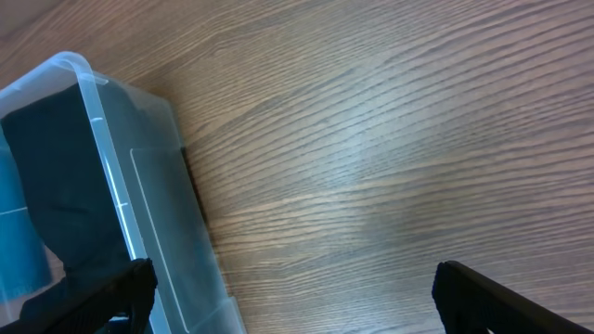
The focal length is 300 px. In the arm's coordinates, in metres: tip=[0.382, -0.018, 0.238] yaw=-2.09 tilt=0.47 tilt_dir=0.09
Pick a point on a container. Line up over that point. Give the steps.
Container: at (139, 142)
Going straight down, the gripper lands at: (358, 186)
Error right in the image ~ -0.220 m
Error up in the image ~ 0.049 m
Image right, in the arm's axes = (cos(yaw), sin(yaw)) = (cos(-2.09), sin(-2.09)) = (-0.496, -0.868)
Image up, in the arm's axes = (-sin(yaw), cos(yaw)) = (0.868, -0.496)
Move = error right * image right + error up * image up = -0.220 * (-0.496, -0.868) + 0.049 * (0.868, -0.496) = (0.152, 0.167) m
New position = tip + move = (0.382, -0.018) + (0.152, 0.167) = (0.534, 0.149) m
Distance to move = sqrt(0.152**2 + 0.167**2) = 0.226 m
Already lined up (within 0.02 m)? 0.226 >= 0.02, so no
